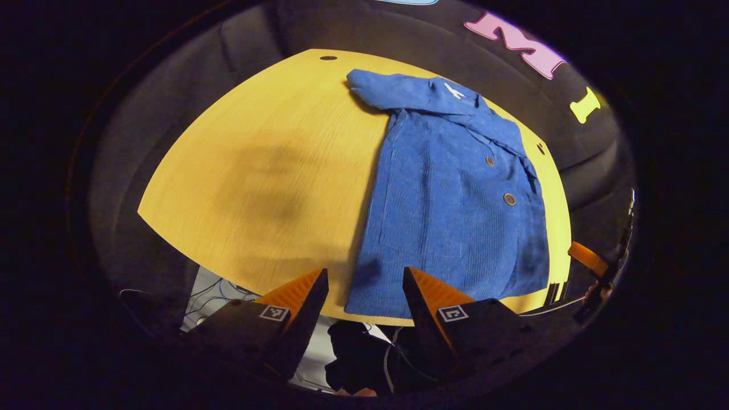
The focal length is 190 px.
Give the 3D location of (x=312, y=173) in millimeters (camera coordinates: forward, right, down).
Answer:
(216, -65, -50)

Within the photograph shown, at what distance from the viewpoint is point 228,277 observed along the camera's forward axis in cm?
15.1

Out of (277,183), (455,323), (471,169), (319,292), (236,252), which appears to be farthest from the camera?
(471,169)

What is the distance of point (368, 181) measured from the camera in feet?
0.734

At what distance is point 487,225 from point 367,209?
0.540 ft

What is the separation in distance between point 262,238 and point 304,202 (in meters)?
0.068

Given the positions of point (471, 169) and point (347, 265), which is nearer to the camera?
point (347, 265)

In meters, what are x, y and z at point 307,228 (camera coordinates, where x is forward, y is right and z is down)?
(0.190, -0.062, 0.024)

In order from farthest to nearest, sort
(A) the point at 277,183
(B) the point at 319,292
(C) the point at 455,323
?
(A) the point at 277,183 > (B) the point at 319,292 > (C) the point at 455,323

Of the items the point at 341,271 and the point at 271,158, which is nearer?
the point at 341,271

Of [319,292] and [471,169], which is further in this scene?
[471,169]

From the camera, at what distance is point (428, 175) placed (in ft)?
0.750

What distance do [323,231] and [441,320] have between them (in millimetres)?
152

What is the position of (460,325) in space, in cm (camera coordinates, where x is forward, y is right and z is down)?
(6.0, 4.5, 6.2)

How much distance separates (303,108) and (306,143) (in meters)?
0.103

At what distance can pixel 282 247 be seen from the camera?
0.177 metres

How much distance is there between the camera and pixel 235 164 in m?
0.203

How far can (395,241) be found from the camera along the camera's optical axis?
187mm

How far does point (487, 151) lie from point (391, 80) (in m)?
0.272

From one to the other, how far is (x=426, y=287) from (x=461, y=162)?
24.0 centimetres

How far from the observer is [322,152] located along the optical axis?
0.230 m

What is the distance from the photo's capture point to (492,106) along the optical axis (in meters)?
0.449

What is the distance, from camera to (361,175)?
225mm
